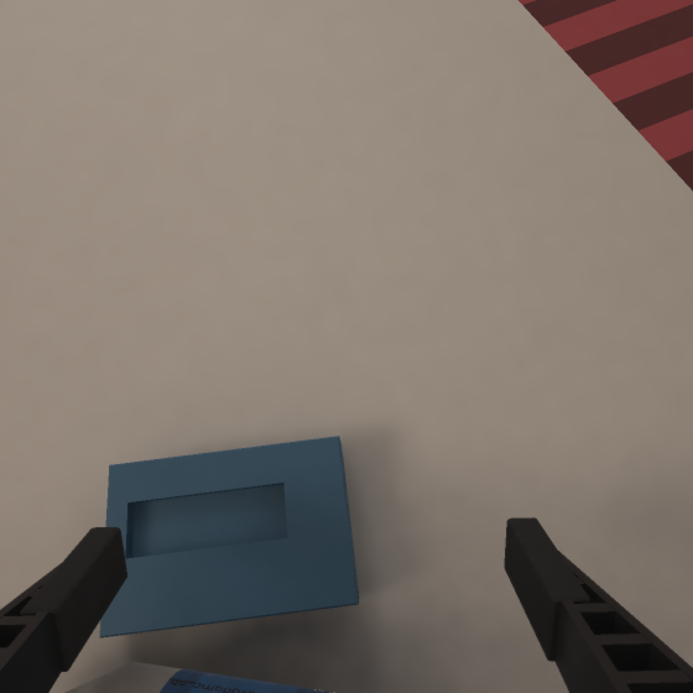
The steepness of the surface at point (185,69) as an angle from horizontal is 0°.
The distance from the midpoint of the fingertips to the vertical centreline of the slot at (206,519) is 0.037 m.
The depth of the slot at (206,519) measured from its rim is 0.004 m.
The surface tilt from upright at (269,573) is 90°.
